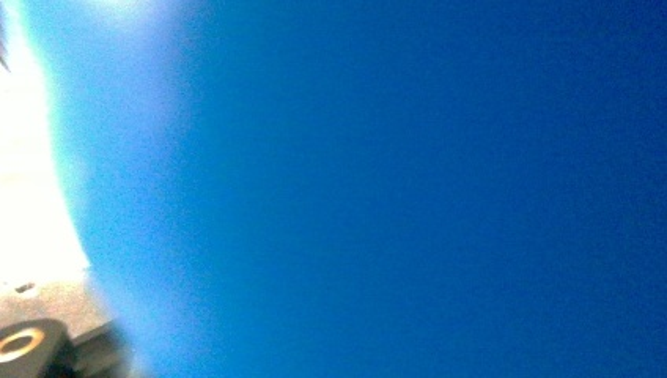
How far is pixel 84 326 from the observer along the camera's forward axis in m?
0.35

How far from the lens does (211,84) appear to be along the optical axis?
0.04 m

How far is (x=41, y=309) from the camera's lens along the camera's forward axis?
0.39m

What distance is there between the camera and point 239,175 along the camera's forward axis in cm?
4.2

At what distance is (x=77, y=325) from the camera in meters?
0.35

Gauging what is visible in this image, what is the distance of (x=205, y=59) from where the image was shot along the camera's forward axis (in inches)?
1.41
